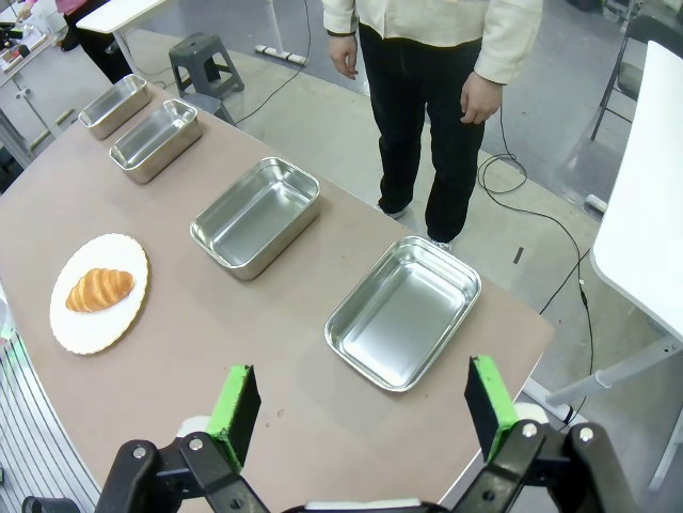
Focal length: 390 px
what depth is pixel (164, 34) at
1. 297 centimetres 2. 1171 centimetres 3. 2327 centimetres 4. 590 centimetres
1. 297 centimetres
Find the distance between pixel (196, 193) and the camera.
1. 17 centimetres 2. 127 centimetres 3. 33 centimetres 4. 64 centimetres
4. 64 centimetres
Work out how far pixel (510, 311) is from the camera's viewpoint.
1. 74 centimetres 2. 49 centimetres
2. 49 centimetres
